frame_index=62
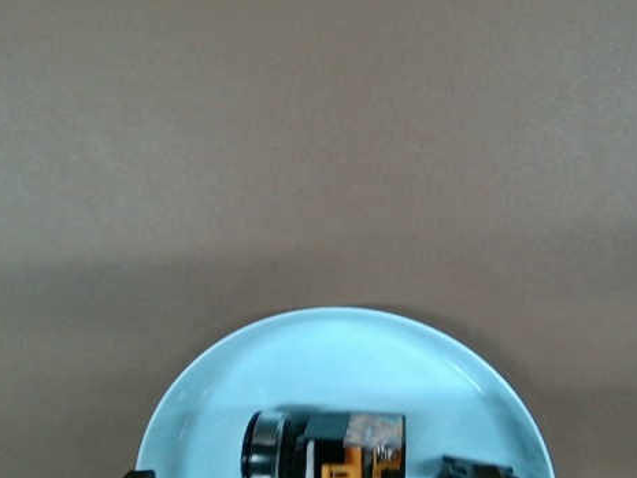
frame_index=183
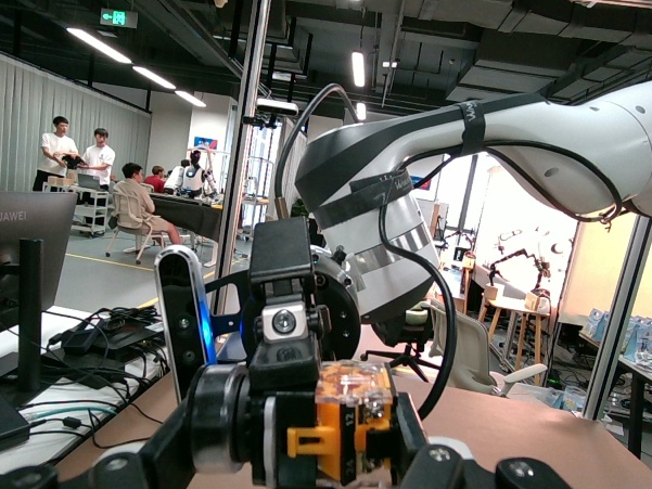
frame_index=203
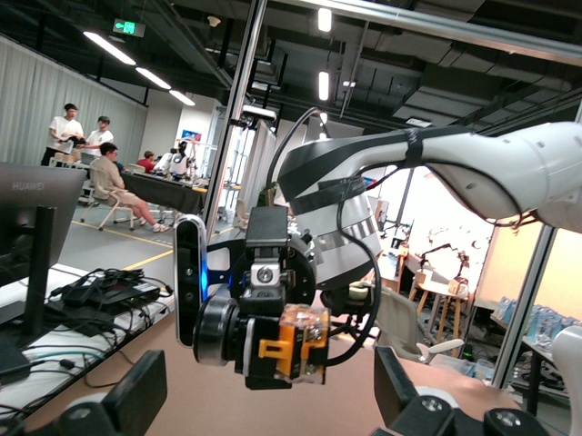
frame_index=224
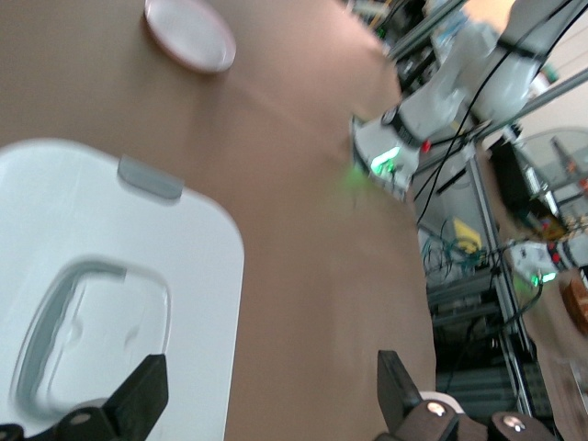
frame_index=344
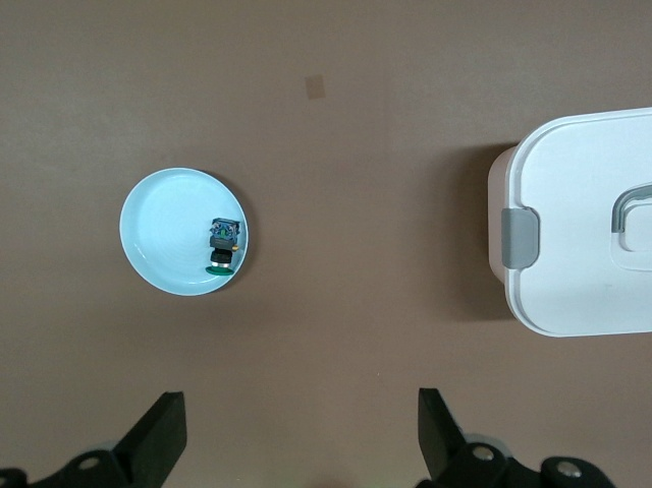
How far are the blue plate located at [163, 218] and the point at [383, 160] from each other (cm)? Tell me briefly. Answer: roughly 32.6 cm
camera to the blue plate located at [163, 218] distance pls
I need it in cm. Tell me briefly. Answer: It's roughly 57.2 cm from the lens.
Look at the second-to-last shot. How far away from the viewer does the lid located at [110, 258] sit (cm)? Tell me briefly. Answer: The lid located at [110, 258] sits about 32.7 cm away.
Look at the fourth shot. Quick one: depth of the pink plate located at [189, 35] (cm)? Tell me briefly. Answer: The pink plate located at [189, 35] sits about 69.5 cm away.
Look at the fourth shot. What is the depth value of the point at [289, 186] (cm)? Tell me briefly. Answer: About 71.7 cm from the camera.
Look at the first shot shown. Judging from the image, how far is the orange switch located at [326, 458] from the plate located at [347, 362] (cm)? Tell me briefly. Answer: I get 4.4 cm.
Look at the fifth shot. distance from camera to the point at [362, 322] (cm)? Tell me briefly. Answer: I'd estimate 59.8 cm.
